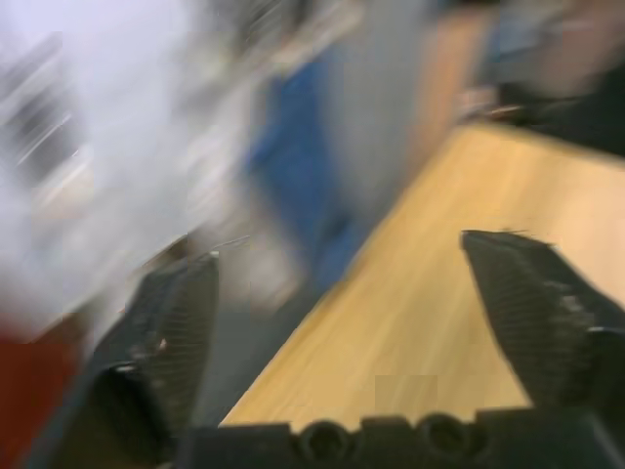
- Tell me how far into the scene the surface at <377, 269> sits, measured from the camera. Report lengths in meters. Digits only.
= 0.329
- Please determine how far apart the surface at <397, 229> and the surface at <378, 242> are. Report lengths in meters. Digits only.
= 0.025
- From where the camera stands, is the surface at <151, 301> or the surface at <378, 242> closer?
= surface at <151, 301>
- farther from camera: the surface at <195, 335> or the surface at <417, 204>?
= surface at <417, 204>
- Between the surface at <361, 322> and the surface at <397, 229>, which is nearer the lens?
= surface at <361, 322>
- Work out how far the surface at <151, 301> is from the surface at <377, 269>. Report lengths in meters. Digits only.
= 0.269
